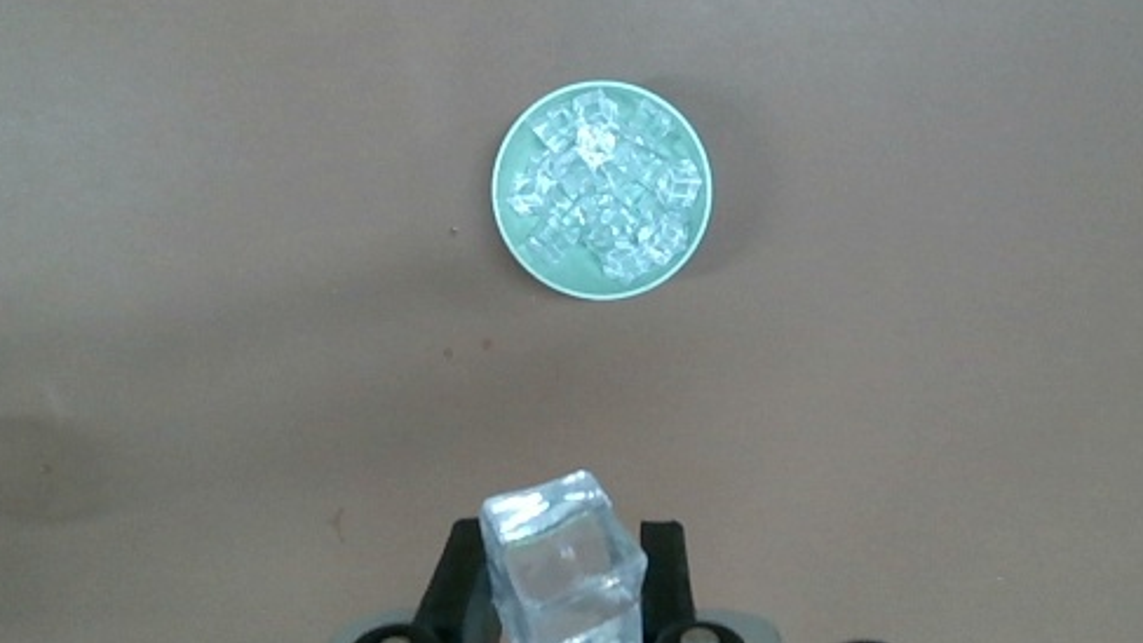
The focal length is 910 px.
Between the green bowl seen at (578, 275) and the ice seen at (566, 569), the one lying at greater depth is the green bowl.
